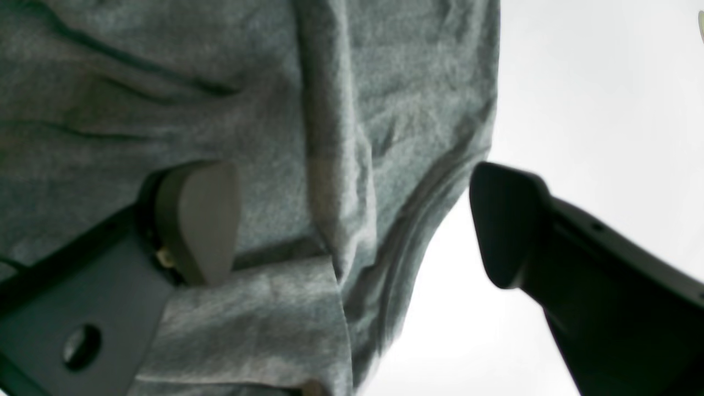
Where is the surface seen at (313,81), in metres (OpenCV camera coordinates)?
(-0.023, -0.072, 0.185)

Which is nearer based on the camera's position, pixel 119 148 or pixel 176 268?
pixel 176 268

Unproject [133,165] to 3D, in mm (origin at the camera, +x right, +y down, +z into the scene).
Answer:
(-124, -19, 170)

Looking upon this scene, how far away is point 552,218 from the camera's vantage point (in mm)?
65

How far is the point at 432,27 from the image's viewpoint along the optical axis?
0.689ft

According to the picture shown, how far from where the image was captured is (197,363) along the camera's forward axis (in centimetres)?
17.8

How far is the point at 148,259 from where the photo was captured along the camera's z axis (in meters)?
0.068

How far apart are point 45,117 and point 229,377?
178 mm

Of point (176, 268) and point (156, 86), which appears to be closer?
point (176, 268)

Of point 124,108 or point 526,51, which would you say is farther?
point 526,51

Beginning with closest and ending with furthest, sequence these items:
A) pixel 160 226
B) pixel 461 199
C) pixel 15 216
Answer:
1. pixel 160 226
2. pixel 15 216
3. pixel 461 199

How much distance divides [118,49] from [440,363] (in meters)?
0.309

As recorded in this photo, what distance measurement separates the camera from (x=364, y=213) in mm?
203

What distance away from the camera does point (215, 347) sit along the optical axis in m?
0.181

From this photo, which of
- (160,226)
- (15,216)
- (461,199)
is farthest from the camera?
(461,199)

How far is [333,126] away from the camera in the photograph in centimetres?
18.8

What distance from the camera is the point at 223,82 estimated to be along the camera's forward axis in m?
0.178

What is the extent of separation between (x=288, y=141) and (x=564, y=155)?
0.758ft

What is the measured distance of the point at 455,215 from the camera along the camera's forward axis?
235mm

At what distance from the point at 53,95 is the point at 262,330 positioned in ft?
0.574

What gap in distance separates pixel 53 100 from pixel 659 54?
1.519 ft

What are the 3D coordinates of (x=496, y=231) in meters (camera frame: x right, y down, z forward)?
(0.038, 0.009, 0.080)

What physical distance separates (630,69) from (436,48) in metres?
0.194
